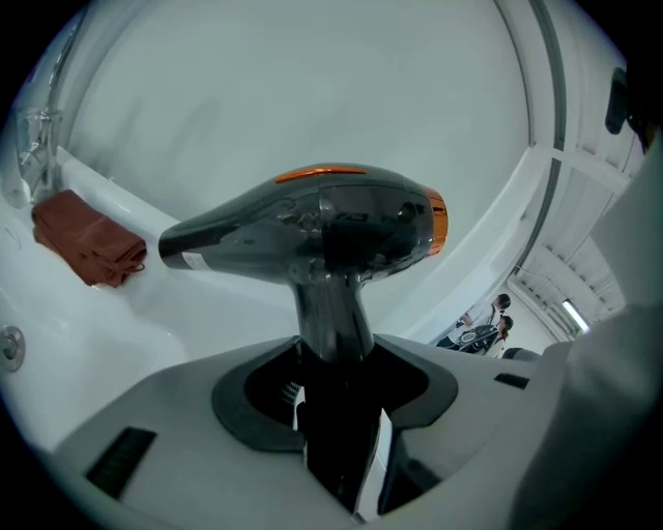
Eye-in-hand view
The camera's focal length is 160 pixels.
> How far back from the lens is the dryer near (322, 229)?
9 cm
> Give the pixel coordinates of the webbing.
I don't see the webbing anywhere in the frame.
